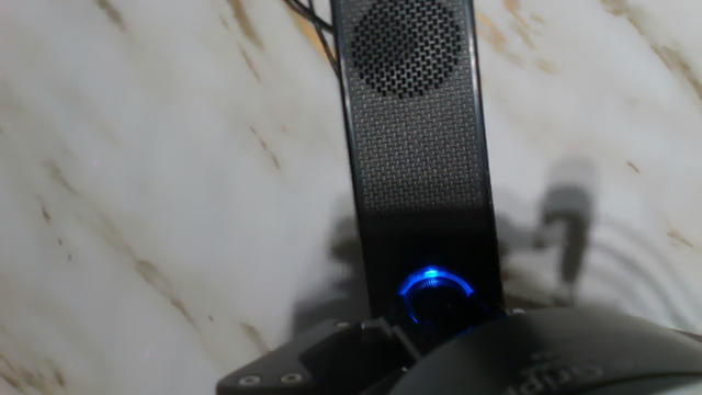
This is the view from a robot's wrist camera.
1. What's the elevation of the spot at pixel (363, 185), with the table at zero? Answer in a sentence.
It's 1.8 inches up.
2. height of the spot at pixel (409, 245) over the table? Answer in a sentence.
Its height is 1.8 inches.
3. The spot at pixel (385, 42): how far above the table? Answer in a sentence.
It's 1.9 inches up.
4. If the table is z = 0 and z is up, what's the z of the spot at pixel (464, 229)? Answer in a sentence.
It's 1.8 inches up.
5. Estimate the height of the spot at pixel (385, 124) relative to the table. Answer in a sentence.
Its height is 1.8 inches.
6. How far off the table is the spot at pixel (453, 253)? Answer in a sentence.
Its height is 1.8 inches.
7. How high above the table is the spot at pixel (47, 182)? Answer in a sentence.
Its height is 0.0 inches.
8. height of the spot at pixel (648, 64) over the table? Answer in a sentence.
Its height is 0.0 inches.
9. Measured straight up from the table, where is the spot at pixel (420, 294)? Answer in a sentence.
Its height is 2.2 inches.
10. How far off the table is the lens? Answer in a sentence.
It's 10.7 inches up.
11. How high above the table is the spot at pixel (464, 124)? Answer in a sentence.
It's 1.9 inches up.
